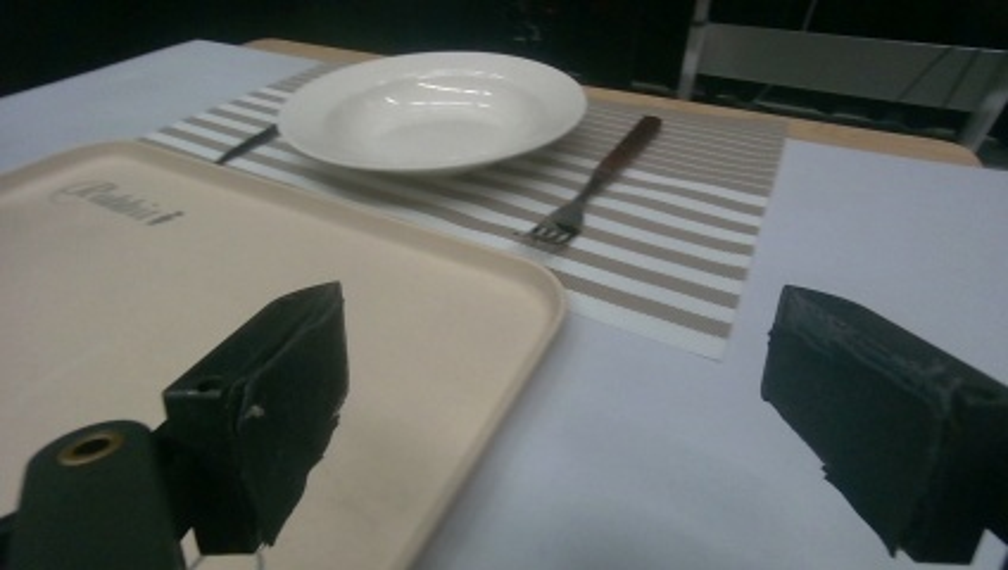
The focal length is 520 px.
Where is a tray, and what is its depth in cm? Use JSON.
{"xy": [155, 243], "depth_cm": 29.2}
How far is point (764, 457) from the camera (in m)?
0.185
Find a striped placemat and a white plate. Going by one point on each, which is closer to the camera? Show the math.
Striped placemat: at (652, 267), depth ≈ 27.0 cm
White plate: at (414, 112), depth ≈ 41.6 cm
Compare the depths: 27.0 < 41.6
Closer to the camera: striped placemat
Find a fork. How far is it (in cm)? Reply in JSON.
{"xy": [562, 224], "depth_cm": 29.8}
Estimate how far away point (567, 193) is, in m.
0.329
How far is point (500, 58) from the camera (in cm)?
43.0
